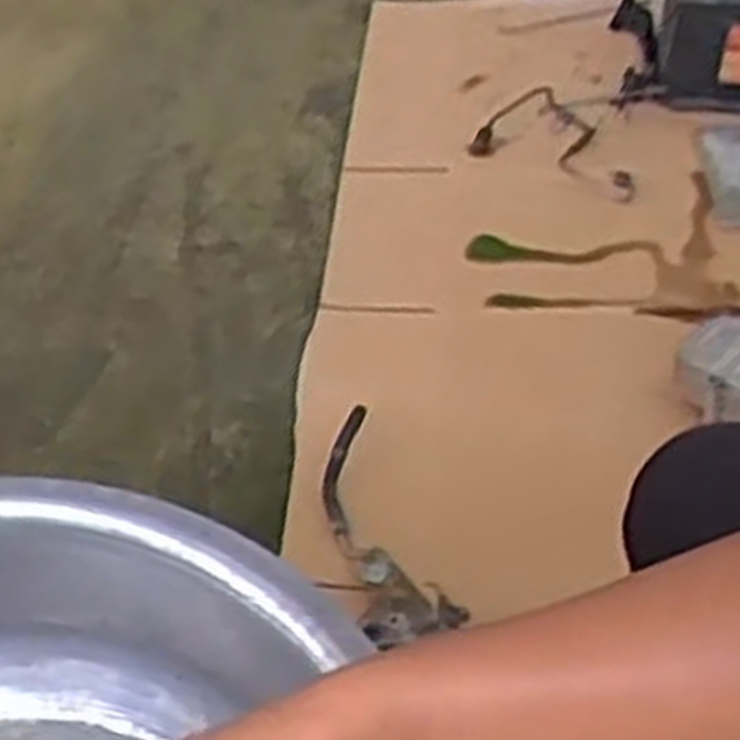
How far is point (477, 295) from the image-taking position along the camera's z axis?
1582 mm

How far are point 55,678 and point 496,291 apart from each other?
3.035 ft

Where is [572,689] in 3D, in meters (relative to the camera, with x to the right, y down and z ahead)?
(0.075, 0.119, 0.495)

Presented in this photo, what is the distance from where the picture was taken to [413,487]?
162.2cm

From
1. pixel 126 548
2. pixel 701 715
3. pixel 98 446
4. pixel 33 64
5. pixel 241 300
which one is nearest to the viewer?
pixel 701 715

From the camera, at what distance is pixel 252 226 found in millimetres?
1703

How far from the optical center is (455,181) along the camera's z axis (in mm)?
1720

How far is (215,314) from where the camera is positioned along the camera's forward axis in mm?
1589

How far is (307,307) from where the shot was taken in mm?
1599

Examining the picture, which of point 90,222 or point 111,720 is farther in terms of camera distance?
point 90,222

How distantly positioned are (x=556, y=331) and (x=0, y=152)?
78.9 centimetres

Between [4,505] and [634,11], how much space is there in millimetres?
1430

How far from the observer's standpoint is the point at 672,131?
5.755 feet

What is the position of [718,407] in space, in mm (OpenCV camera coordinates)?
(338, 40, 1357)

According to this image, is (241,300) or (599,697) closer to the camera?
(599,697)

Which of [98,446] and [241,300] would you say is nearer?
[98,446]

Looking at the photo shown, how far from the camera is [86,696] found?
763mm

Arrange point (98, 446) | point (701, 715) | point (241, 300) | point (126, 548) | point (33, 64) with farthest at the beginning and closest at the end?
1. point (33, 64)
2. point (241, 300)
3. point (98, 446)
4. point (126, 548)
5. point (701, 715)

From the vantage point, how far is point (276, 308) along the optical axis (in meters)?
1.60

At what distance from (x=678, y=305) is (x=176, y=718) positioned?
92.6cm

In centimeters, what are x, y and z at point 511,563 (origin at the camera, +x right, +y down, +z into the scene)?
(17.4, 24.0, 165.1)

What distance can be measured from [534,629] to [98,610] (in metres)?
0.34

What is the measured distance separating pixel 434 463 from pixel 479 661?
111.2 cm
